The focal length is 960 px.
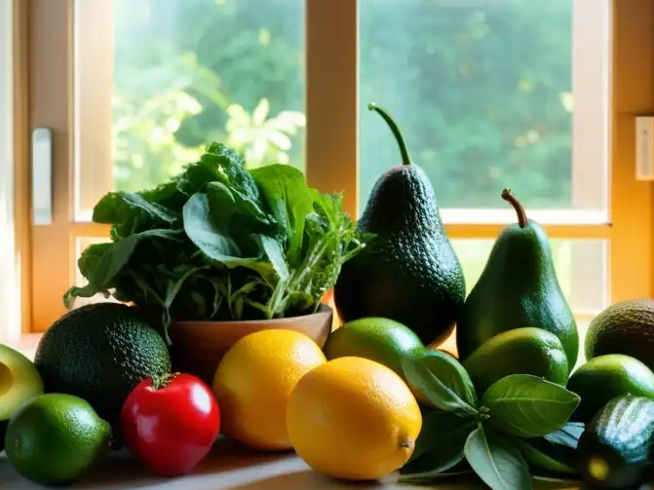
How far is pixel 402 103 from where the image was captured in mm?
1534

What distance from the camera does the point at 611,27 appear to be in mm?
1496

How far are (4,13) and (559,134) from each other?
877 millimetres

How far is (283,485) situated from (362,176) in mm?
885

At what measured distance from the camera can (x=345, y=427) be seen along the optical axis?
0.66 metres

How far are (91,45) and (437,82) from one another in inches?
21.8

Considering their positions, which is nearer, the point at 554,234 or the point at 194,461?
the point at 194,461

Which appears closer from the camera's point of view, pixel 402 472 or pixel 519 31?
pixel 402 472

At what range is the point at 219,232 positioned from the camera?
0.78 metres

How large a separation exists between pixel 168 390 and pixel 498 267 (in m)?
0.33

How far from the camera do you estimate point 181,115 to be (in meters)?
1.54

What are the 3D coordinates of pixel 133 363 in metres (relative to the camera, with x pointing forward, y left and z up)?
(0.74, 0.15, -0.09)

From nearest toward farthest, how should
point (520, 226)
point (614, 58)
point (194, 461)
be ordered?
point (194, 461)
point (520, 226)
point (614, 58)

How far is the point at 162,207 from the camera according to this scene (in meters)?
0.82

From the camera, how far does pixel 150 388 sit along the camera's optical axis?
706 mm

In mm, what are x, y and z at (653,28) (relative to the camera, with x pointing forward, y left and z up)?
(1485, -510, 338)

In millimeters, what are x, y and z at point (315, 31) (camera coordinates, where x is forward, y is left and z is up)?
(1497, 18, 331)

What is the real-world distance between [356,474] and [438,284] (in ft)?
0.89

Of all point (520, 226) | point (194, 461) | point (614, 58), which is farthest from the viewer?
point (614, 58)

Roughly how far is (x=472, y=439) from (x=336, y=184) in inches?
34.0

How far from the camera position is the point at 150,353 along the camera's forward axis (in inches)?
29.4

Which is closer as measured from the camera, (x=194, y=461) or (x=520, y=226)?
(x=194, y=461)

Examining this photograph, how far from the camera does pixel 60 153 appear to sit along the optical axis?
1.54 m
